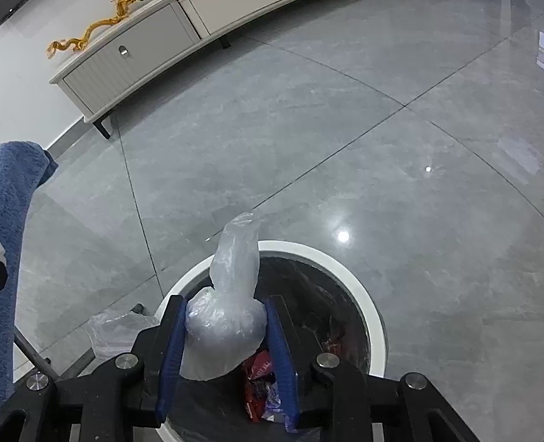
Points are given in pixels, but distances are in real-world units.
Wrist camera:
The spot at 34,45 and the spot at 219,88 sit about 38.7 inches from each other.
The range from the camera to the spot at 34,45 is 36.2 inches.
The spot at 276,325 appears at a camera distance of 4.0 inches.
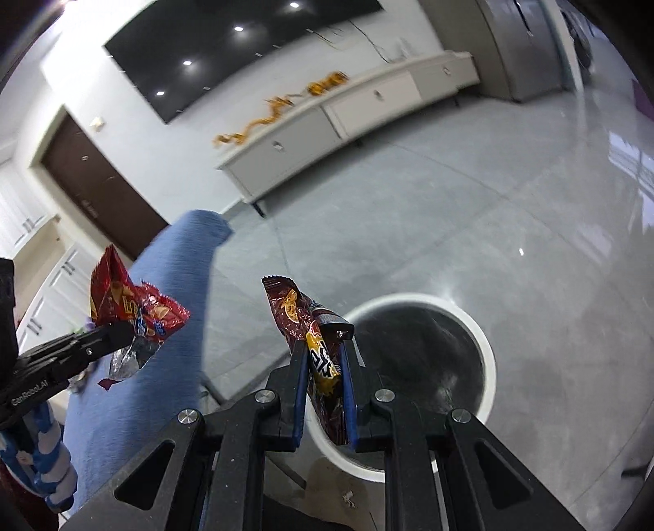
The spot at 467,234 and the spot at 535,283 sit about 10.3 inches from each other.
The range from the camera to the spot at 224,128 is 48.5 inches.
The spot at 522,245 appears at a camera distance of 20.9 inches.
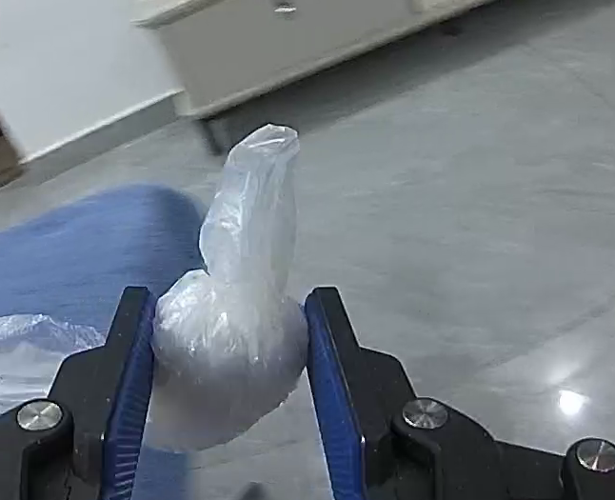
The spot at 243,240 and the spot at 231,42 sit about 51.1 inches from each other.
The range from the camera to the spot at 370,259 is 40.8 inches.
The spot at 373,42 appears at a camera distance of 54.3 inches.
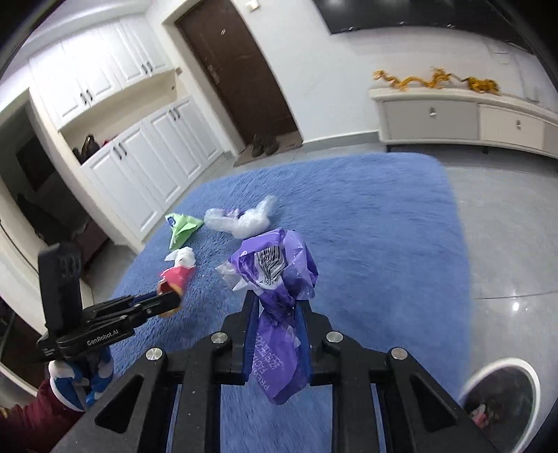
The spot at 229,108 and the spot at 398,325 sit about 102.4 inches from each other.
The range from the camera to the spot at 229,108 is 82.2 inches.
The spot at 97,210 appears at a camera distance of 52.2 inches.
